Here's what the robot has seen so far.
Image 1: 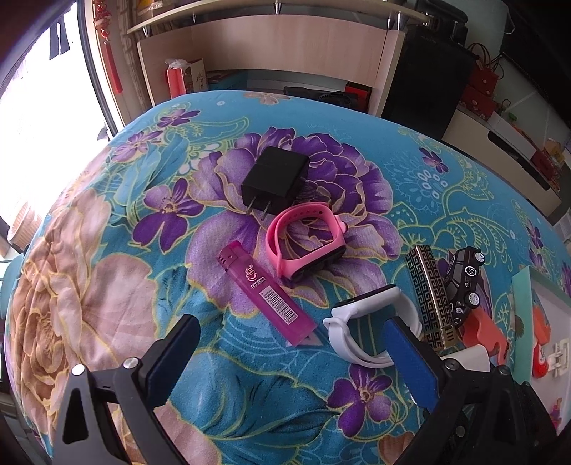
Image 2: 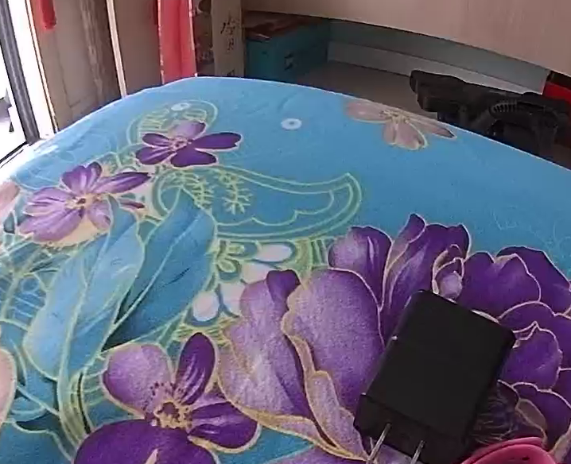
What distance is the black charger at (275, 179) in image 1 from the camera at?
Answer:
15.9 centimeters
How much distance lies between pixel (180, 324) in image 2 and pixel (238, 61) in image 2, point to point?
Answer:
125.3 centimeters
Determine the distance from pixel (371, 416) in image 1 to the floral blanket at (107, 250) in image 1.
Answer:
23.5 centimeters
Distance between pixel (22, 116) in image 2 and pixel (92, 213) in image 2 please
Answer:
135.9 centimeters
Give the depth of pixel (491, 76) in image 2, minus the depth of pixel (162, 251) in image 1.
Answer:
121.9 centimeters
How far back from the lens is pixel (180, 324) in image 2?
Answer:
19.4 centimeters
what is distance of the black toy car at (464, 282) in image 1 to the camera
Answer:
12.4 centimeters
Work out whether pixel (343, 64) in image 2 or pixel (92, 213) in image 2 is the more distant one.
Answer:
pixel (343, 64) in image 2
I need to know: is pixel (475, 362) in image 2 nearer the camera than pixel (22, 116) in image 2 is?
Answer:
yes
